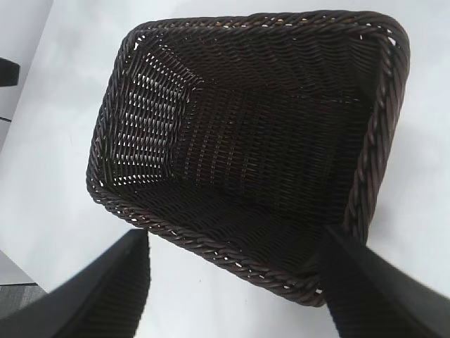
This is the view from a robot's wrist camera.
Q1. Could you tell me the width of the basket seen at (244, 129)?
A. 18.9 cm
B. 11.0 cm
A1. A.

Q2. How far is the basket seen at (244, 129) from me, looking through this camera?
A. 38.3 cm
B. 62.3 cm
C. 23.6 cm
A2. A.

